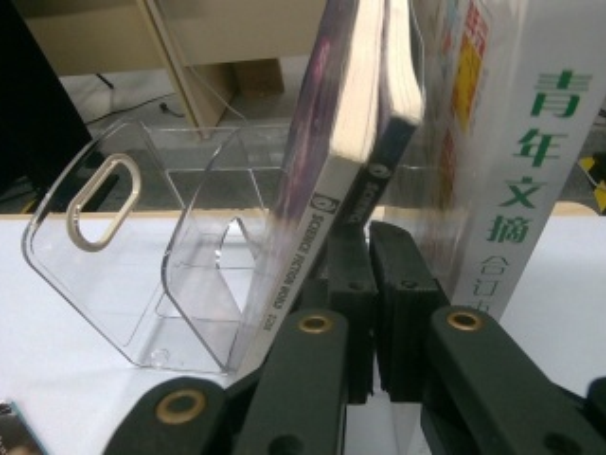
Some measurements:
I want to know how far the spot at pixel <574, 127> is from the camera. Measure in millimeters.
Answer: 74 mm
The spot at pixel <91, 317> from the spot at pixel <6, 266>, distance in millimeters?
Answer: 242 mm
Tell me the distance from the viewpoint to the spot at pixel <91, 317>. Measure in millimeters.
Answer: 283 mm
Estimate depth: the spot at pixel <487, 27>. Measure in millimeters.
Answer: 84 mm
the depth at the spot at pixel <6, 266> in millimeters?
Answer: 452 mm
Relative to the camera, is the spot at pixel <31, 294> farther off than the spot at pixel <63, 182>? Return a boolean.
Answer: True
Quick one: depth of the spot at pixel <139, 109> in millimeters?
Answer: 2090 mm
